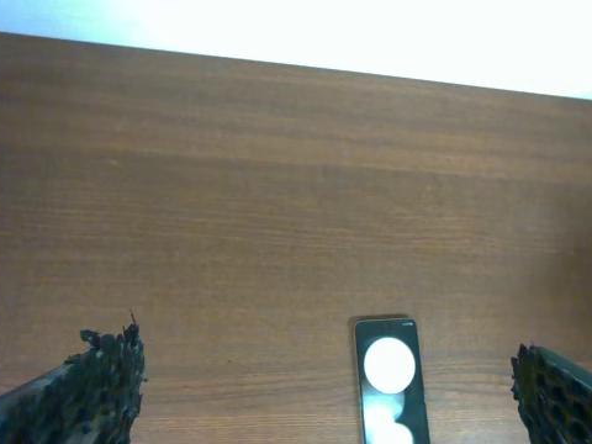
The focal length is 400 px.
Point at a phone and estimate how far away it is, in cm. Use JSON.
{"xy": [392, 405], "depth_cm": 41.7}
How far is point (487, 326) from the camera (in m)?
0.47
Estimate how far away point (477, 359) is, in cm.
45.5
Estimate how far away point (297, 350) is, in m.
0.42
